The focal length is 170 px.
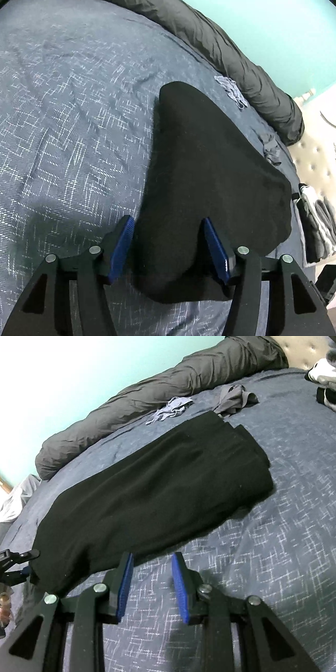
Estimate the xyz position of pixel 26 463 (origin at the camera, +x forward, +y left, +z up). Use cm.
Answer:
(117.1, 140.1, 44.4)

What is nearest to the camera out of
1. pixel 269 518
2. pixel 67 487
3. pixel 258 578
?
pixel 258 578

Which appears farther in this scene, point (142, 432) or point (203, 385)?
point (203, 385)

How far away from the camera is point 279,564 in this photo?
0.111 m

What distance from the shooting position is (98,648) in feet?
0.119

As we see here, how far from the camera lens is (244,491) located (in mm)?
155

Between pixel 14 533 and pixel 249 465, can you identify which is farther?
pixel 14 533

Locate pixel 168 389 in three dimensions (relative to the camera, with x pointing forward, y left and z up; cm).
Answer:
(67.2, -2.0, 56.7)

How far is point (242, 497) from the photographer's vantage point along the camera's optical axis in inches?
6.18

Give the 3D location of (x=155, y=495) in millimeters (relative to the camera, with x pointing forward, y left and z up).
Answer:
(202, 15, 11)

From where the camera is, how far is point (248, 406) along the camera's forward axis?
1.156ft

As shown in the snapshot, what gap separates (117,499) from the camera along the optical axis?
0.734ft

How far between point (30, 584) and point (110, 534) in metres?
0.291

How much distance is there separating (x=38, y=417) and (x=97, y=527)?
1.418 metres

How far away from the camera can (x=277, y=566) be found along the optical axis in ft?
0.362

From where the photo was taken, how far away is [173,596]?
138 millimetres

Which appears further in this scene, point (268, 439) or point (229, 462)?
point (268, 439)

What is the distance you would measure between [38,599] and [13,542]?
0.582 m

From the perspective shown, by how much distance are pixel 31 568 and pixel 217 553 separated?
0.324 m

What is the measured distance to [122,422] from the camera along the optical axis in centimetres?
77.7

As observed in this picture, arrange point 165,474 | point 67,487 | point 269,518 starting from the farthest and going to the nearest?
point 67,487
point 165,474
point 269,518

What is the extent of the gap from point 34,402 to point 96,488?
1.364 meters

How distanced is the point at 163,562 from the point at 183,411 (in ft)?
1.853
